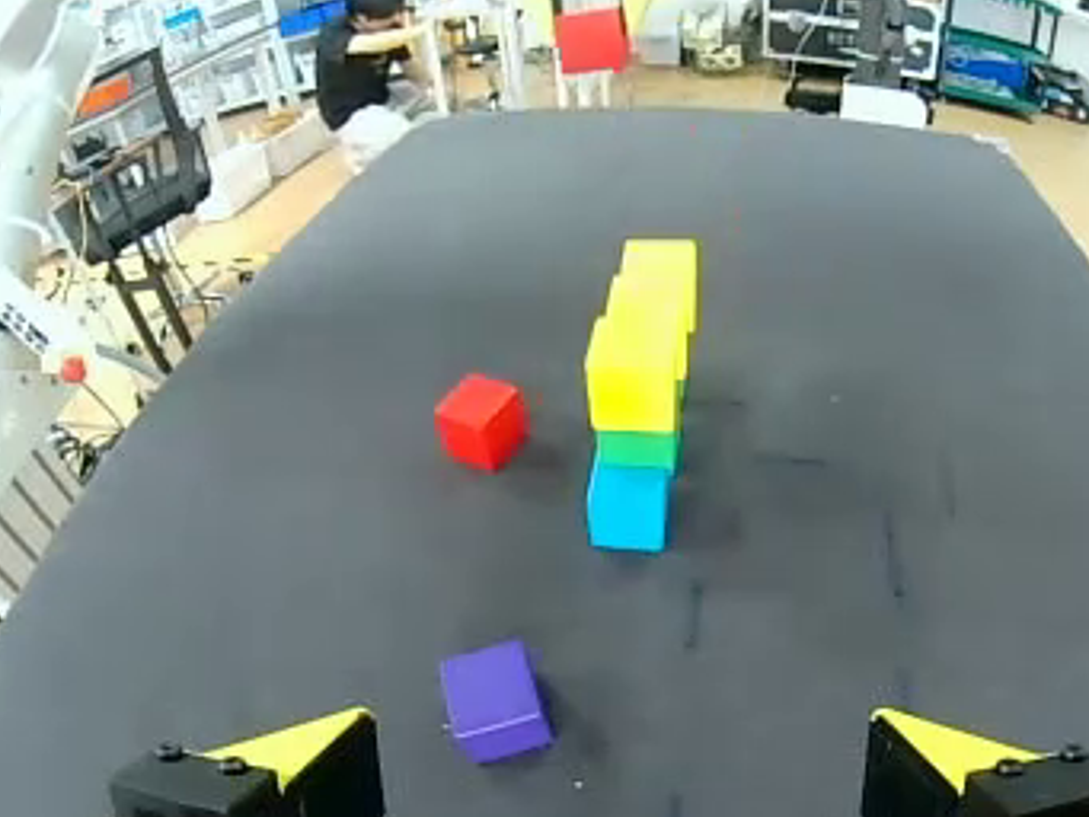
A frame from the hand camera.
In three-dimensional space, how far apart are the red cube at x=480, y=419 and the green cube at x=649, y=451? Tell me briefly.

approx 8.6 centimetres

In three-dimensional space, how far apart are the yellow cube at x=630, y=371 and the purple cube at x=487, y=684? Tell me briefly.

approx 11.6 centimetres

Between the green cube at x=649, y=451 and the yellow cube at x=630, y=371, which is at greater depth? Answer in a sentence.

That's the green cube.

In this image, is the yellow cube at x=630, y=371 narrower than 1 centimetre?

No.

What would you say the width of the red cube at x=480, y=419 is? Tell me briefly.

The red cube at x=480, y=419: about 4.1 centimetres.

